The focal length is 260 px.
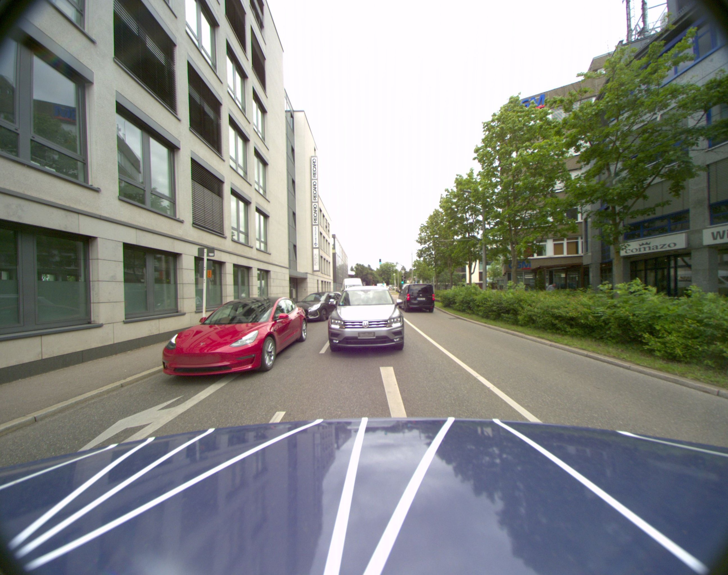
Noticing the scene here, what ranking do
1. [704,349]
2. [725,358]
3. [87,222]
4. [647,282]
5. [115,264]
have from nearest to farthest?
[725,358], [704,349], [87,222], [115,264], [647,282]

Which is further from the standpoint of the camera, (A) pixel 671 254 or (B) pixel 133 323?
(A) pixel 671 254

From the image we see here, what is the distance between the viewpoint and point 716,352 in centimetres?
434

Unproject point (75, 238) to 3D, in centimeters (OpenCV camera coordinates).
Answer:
(-616, -110, 544)

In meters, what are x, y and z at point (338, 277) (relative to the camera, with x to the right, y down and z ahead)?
(-6.01, -2.96, 58.04)

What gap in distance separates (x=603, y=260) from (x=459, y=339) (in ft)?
59.8

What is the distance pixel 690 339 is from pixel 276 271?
17808 mm

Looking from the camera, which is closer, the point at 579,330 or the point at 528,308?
the point at 579,330

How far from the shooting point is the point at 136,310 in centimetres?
701

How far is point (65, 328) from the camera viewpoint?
17.6 ft

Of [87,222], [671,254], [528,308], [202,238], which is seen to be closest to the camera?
[87,222]

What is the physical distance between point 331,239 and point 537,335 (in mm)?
41730

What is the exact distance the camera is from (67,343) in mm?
5242

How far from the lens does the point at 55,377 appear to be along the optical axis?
4989mm

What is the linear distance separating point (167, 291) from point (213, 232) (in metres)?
3.31

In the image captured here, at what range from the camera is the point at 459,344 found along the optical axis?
298 inches

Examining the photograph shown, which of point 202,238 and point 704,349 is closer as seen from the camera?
point 704,349

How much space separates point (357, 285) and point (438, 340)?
61.6ft

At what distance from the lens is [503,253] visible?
23.8 metres

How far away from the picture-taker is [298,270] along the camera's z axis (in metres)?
27.3

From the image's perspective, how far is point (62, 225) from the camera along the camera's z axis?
5184mm

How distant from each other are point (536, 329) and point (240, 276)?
12.9 meters

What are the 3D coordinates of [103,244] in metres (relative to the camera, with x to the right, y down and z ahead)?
(-6.14, -1.08, 6.00)
